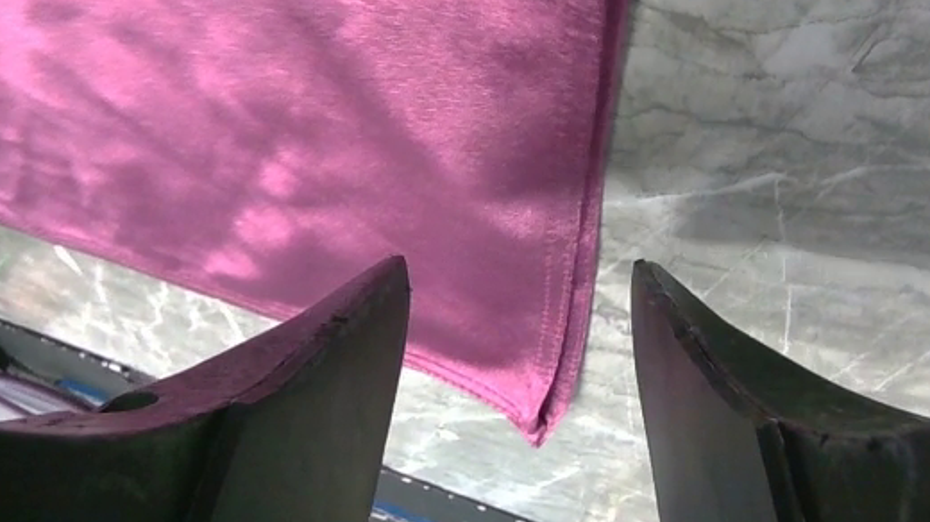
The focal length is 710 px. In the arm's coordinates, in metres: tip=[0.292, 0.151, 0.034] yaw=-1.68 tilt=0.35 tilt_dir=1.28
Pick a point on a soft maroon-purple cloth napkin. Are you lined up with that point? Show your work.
Soft maroon-purple cloth napkin: pixel (290, 16)
Spot straight below the gripper: (549, 210)
Error right in the image ≈ -0.057 m
Error up in the image ≈ 0.040 m
Image right, in the arm's axes = (cos(yaw), sin(yaw)) = (cos(-1.68), sin(-1.68)) = (-0.109, -0.994)
Image up, in the arm's axes = (-sin(yaw), cos(yaw)) = (0.994, -0.109)
Move = error right × image right + error up × image up = -0.057 × (-0.109, -0.994) + 0.040 × (0.994, -0.109) = (0.046, 0.052) m
New position = tip + move = (0.292, 0.151) + (0.046, 0.052) = (0.338, 0.203) m
Length of the move = √(0.046² + 0.052²) = 0.069 m
Lined up (within 0.02 m)? 0.069 ≥ 0.02, so no
